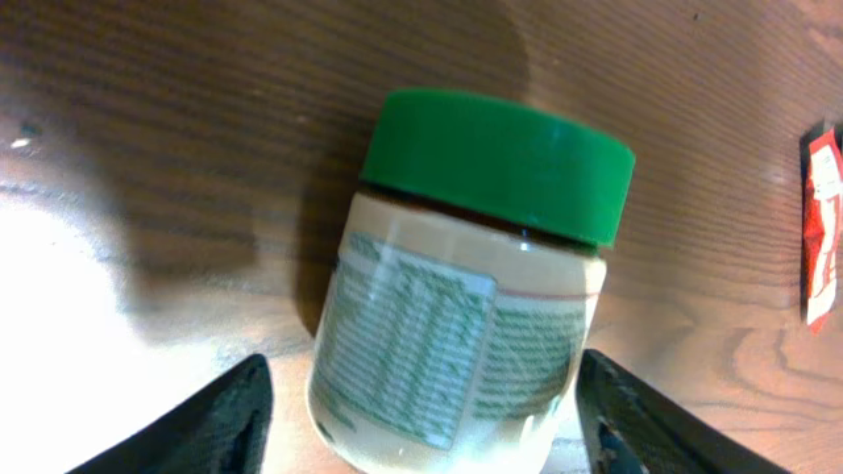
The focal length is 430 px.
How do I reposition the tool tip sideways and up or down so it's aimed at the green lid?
Right 0.4 inches and up 2.0 inches
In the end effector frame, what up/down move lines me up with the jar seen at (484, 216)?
Up 1.5 inches
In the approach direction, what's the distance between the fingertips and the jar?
0.3 inches
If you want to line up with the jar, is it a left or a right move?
Right
